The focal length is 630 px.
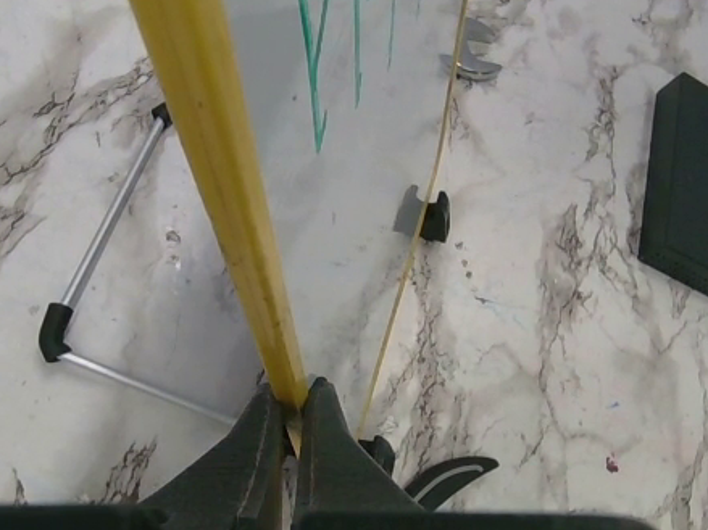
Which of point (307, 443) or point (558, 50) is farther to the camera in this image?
point (558, 50)

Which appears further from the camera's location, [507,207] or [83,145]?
[507,207]

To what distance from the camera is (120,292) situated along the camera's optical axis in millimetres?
299

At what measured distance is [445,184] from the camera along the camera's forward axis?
0.398 m

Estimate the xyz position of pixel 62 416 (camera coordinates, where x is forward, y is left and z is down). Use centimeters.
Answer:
(26.7, 12.8, 6.7)

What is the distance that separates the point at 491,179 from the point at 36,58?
27.2 cm

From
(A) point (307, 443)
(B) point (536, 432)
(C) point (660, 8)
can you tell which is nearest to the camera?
(A) point (307, 443)

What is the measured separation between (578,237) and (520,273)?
0.058 m

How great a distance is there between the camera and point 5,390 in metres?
0.263

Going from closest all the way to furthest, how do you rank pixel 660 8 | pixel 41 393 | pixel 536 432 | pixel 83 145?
pixel 41 393
pixel 83 145
pixel 536 432
pixel 660 8

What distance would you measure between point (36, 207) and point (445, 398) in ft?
0.753

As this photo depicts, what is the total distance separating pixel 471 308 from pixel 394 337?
5.5 cm

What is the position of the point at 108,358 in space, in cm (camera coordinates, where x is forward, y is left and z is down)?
(28.5, 11.3, 4.3)

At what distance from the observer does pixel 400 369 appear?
1.105 feet

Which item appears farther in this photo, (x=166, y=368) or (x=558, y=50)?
(x=558, y=50)

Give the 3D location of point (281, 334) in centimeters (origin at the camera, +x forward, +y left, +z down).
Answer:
(10.7, 1.2, 1.2)

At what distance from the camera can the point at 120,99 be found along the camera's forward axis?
33.9 centimetres

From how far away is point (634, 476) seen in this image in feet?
1.196

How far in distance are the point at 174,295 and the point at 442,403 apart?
0.151 metres

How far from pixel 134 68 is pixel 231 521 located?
330 millimetres

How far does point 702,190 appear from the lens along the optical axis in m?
0.446

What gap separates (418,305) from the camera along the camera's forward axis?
1.169 feet

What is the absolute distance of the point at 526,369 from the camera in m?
0.366
